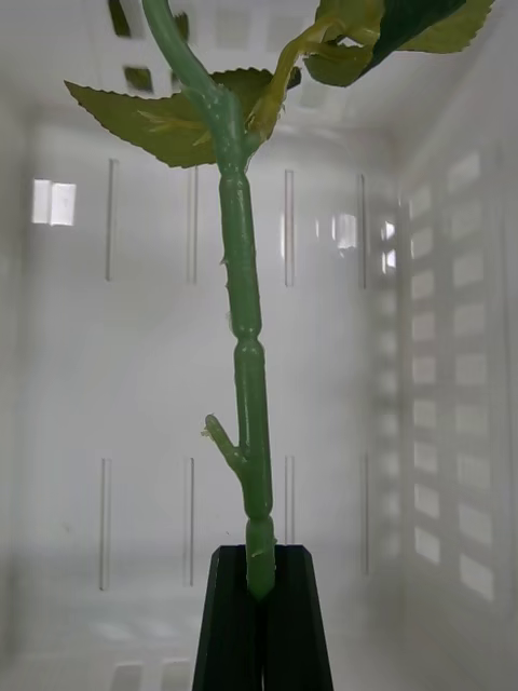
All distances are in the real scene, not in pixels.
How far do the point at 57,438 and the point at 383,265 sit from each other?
224 mm

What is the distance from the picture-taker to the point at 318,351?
263 mm

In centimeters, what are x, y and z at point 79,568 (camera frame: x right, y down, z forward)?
(-10.0, 12.7, 24.0)

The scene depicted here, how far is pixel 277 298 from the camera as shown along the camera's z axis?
26.3cm

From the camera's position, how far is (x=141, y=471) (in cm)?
24.8

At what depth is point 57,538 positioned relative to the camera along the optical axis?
0.240 meters

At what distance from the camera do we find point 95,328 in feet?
0.819

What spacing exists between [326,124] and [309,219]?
60 millimetres

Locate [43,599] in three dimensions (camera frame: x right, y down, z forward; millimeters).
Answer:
(-119, 143, 238)

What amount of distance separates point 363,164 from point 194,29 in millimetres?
127

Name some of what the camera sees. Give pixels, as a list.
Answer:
- red flower (243,355)

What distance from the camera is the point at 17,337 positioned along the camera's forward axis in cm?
24.2

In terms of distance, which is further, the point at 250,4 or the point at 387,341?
the point at 387,341

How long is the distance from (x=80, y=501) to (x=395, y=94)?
294 millimetres

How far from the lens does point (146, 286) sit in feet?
0.837

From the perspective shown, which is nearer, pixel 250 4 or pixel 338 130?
pixel 250 4

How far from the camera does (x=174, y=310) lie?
0.256 meters
